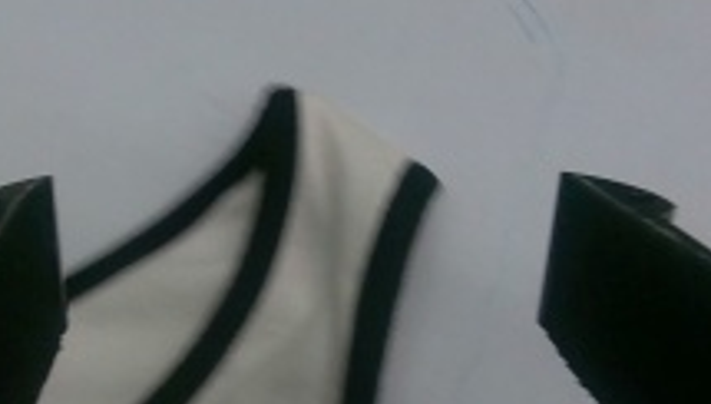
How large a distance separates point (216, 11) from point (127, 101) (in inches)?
1.68

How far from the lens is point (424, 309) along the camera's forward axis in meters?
0.173

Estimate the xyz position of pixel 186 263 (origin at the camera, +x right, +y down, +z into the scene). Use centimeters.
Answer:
(-4.2, 1.5, 17.6)

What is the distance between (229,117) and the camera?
20.2cm

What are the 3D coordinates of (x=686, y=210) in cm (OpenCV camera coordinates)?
(7.9, 0.2, 19.1)

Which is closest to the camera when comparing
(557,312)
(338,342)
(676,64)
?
(557,312)

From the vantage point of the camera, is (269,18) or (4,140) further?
(269,18)

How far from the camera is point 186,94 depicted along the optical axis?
20.6 cm

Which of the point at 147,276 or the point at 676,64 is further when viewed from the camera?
the point at 676,64

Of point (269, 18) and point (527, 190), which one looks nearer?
point (527, 190)

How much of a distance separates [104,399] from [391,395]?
0.065 metres

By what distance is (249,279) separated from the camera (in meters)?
0.174

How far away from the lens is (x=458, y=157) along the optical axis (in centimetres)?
19.7

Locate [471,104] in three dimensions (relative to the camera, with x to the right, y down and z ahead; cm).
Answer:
(3.0, -2.7, 20.6)

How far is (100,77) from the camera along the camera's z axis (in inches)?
8.20

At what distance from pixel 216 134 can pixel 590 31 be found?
11.2cm

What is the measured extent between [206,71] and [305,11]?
0.037 metres

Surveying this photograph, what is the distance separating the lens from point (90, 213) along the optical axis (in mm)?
183

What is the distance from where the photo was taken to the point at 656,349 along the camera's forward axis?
0.292ft

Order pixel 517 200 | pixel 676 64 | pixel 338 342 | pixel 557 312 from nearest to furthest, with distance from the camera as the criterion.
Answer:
pixel 557 312 → pixel 338 342 → pixel 517 200 → pixel 676 64

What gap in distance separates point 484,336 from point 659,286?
0.085 m

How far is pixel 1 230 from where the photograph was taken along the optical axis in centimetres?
8.3
